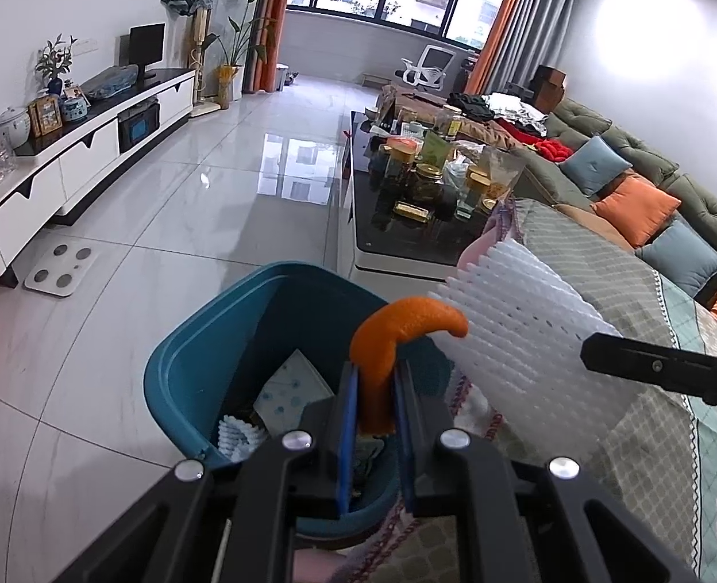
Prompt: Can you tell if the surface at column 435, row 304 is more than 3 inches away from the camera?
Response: yes

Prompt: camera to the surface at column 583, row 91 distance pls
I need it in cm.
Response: roughly 228 centimetres

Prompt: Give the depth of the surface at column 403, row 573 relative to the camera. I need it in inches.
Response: roughly 4 inches

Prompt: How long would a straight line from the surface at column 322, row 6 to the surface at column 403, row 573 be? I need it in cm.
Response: roughly 466 centimetres

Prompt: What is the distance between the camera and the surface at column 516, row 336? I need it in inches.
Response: roughly 6 inches

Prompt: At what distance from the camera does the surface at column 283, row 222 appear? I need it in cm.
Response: roughly 145 centimetres

